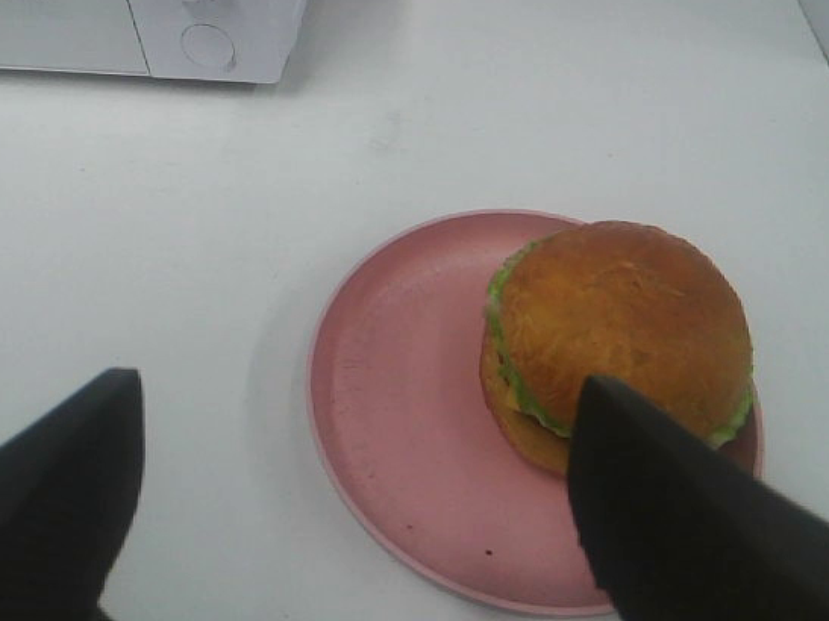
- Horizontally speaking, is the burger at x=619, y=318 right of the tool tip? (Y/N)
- Y.
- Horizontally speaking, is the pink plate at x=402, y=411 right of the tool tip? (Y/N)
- Y.
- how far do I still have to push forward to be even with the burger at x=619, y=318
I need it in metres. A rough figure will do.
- 0.15 m.
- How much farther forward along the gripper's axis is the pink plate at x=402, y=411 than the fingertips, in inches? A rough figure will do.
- 8 in.
